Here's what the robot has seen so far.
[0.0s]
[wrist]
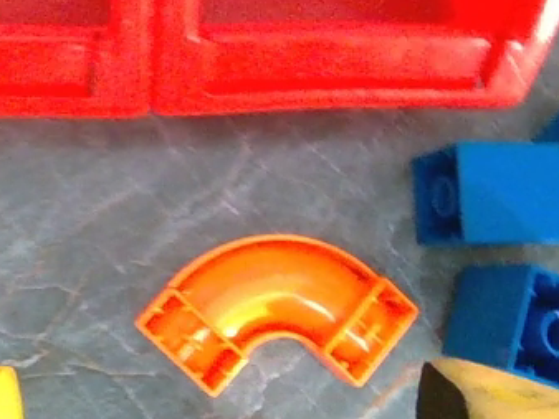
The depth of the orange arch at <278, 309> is 21 centimeters.
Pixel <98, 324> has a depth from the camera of 21 centimeters.
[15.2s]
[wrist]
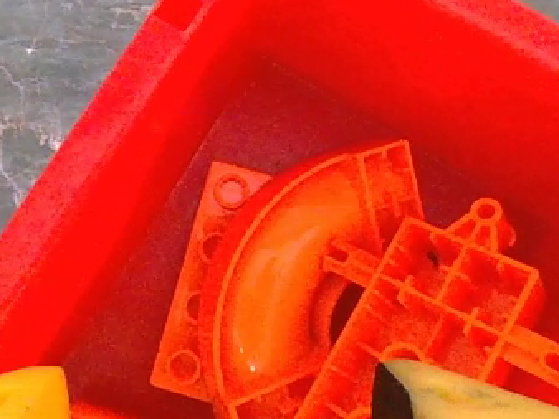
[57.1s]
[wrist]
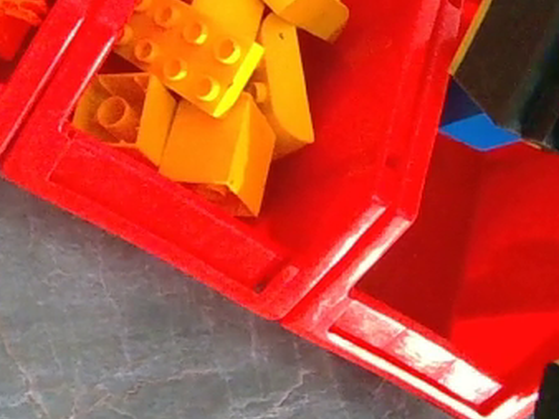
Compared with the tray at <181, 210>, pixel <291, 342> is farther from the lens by 7 centimeters.
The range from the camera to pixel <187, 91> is 24 centimeters.
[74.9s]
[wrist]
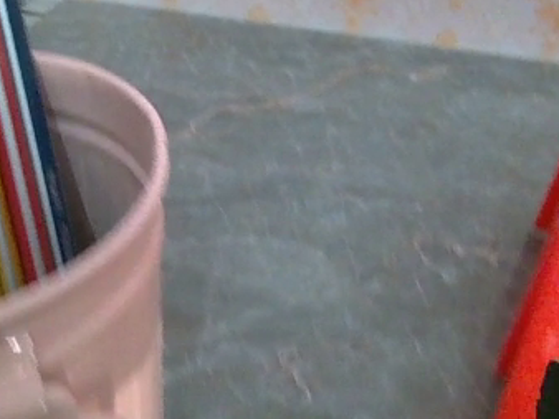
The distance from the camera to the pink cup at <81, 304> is 11 centimeters.
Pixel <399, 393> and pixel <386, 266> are 6 centimeters apart.
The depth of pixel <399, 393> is 23 centimeters.
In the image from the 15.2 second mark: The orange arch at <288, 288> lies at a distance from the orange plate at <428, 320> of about 3 centimeters.
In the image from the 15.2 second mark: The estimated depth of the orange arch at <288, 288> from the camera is 16 centimeters.
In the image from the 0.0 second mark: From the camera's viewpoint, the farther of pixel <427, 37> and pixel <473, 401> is pixel <427, 37>.
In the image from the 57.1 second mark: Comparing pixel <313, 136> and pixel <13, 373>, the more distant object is pixel <313, 136>.
